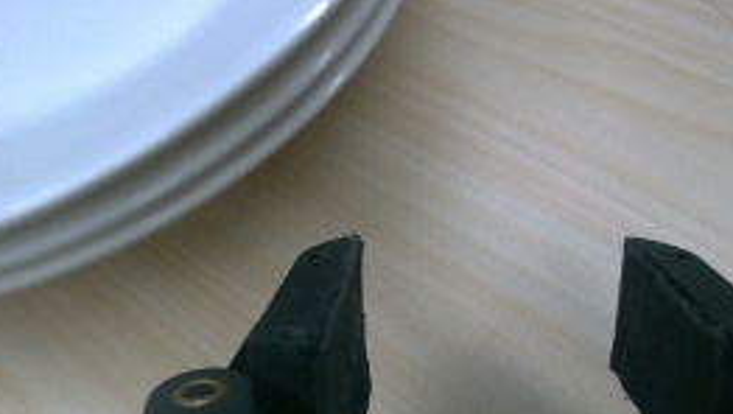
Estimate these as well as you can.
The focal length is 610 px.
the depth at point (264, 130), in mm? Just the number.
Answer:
125
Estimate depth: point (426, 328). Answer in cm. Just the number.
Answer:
13.7
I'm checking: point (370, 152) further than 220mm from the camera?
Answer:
No
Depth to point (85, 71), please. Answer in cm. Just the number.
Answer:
18.3
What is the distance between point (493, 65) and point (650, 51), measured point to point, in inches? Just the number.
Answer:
1.7
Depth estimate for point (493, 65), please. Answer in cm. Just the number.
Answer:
17.3
